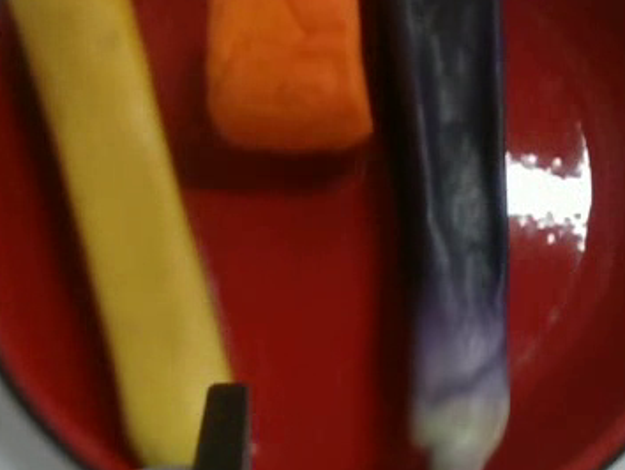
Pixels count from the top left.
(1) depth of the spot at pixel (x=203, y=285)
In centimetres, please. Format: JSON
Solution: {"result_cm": 30.4}
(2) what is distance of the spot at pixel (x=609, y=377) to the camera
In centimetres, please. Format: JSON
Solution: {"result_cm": 32.9}
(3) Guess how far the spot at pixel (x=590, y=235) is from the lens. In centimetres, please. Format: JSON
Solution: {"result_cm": 35.6}
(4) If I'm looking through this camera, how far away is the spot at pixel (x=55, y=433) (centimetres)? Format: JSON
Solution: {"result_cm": 29.9}
